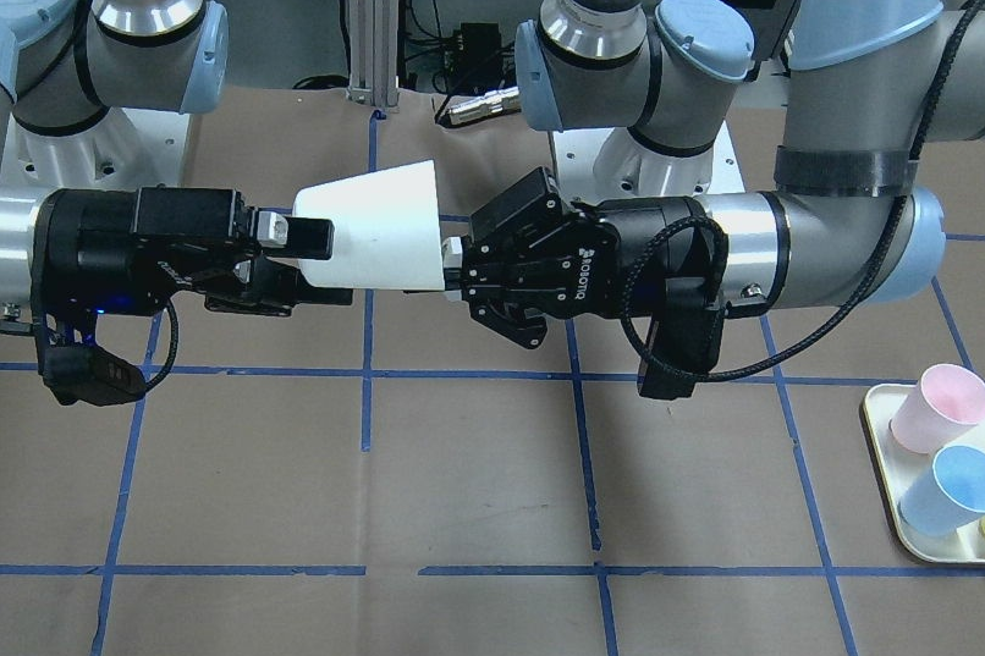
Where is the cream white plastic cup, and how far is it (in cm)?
(388, 236), 48.1 cm
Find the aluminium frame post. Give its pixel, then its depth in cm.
(372, 22), 109.2 cm
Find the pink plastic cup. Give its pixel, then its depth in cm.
(947, 400), 93.4 cm
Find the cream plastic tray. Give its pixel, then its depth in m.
(895, 464), 0.939 m
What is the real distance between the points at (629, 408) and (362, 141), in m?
0.53
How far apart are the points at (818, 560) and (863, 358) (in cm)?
28.2
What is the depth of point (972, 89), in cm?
48.8
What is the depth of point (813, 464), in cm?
93.8
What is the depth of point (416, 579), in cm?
84.9
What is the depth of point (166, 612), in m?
0.83
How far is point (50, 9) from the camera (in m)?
0.88
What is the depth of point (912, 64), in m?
0.48
